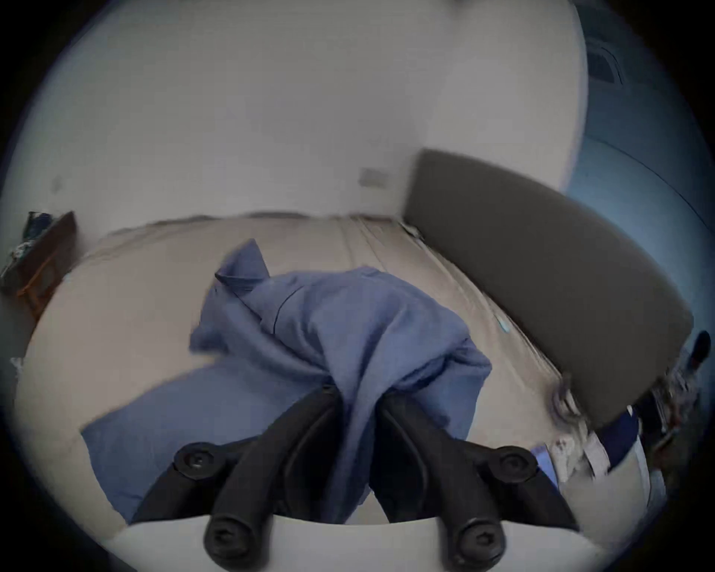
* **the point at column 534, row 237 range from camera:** 537mm.
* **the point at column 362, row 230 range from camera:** 1058mm.
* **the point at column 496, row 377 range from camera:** 452mm.
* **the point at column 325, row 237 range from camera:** 915mm.
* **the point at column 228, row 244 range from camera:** 733mm.
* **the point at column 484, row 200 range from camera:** 719mm.
